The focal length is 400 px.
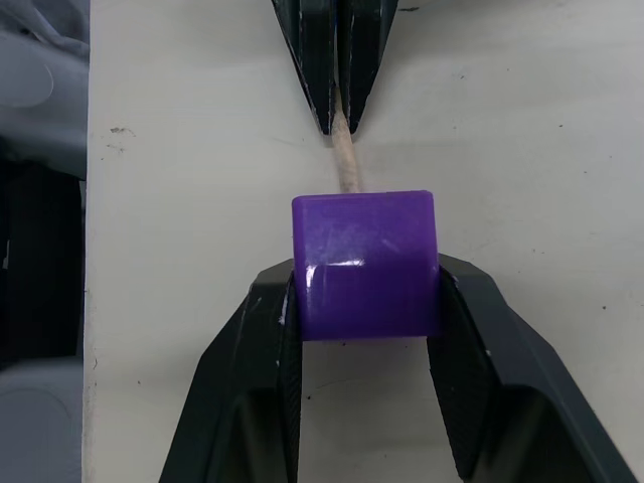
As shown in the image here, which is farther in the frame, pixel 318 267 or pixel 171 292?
pixel 171 292

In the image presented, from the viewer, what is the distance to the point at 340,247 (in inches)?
3.13

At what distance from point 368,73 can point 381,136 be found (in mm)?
17

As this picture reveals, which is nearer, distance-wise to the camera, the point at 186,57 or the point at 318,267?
the point at 318,267

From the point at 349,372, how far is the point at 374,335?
0.051 ft

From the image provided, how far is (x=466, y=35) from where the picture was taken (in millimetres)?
120

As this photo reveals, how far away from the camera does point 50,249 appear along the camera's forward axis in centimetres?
27.8

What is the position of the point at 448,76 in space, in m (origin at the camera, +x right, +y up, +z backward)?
(0.037, 0.048, -0.116)

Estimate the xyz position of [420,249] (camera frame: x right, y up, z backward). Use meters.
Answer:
(0.020, -0.002, -0.078)

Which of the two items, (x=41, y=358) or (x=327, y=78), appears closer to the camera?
(x=327, y=78)

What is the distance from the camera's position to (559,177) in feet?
0.353

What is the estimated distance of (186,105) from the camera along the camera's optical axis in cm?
11.8

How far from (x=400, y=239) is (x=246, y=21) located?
9.2 centimetres

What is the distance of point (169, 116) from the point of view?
0.386 ft

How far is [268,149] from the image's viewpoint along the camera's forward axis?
0.368 ft

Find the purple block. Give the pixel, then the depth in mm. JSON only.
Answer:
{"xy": [363, 264], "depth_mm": 78}

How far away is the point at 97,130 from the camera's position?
118 millimetres

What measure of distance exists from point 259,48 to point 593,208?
0.107 metres
